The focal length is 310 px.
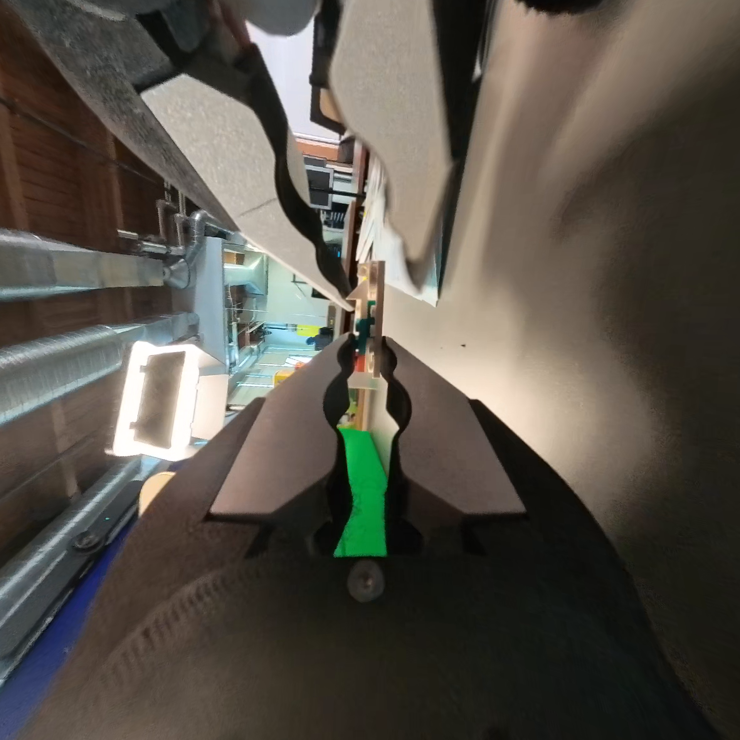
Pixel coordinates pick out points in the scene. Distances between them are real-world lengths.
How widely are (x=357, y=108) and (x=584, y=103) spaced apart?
72 mm

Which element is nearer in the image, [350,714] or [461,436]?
[350,714]

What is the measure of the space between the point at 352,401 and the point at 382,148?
0.437m

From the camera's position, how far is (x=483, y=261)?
15.0cm

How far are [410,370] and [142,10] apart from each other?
10.5 cm

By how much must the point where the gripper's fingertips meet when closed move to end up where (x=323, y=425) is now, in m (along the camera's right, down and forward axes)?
(-0.013, 0.030, -0.067)

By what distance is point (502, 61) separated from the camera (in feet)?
0.472

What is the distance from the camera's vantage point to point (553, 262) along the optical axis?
10.4cm

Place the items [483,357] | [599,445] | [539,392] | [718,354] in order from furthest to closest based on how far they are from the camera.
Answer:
[483,357]
[539,392]
[599,445]
[718,354]

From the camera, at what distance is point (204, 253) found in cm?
468.9

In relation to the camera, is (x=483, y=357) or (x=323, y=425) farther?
(x=483, y=357)

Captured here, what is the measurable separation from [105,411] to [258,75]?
445.8cm

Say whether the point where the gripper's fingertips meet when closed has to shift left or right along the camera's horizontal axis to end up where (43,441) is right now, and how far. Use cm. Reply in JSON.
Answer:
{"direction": "left", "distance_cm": 291.7}

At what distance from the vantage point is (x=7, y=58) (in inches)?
96.80

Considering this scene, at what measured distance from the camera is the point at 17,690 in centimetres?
104.8

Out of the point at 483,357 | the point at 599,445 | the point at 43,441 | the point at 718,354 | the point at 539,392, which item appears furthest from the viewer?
the point at 43,441

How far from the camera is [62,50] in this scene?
2.69 inches

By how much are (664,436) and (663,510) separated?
1.6 centimetres

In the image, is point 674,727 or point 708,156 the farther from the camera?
point 708,156

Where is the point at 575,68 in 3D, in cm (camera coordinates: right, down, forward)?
(6.6, -9.7, 10.0)

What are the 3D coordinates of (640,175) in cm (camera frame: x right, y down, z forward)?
(6.7, -4.8, 7.7)

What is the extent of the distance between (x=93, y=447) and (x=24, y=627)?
8.616 ft

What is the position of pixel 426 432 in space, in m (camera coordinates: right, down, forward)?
(0.015, 0.017, 0.083)

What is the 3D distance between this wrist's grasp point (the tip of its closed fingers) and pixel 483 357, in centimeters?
5.4

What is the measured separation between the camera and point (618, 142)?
0.272 ft

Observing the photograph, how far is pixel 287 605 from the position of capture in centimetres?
4.7

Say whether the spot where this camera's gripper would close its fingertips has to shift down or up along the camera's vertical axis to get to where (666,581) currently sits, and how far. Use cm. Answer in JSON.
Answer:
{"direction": "down", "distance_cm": 6.0}
